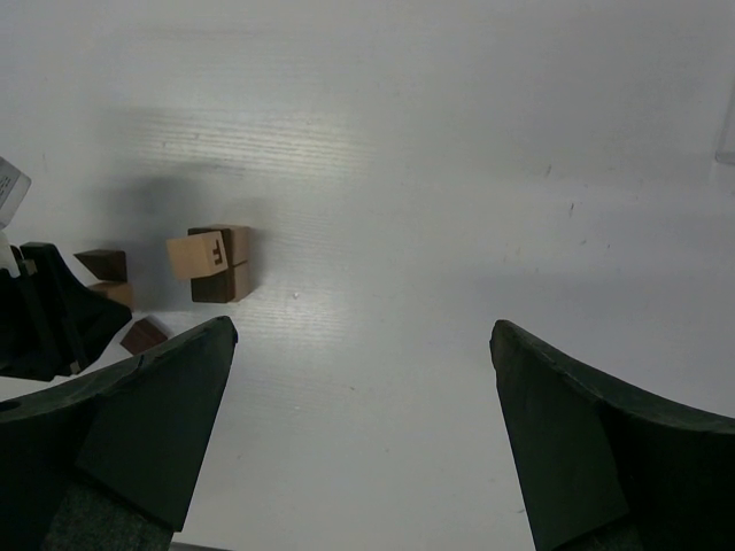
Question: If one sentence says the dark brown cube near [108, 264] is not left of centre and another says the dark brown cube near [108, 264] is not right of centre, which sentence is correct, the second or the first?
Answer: The second

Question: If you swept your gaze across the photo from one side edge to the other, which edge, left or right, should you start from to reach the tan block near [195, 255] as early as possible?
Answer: Left

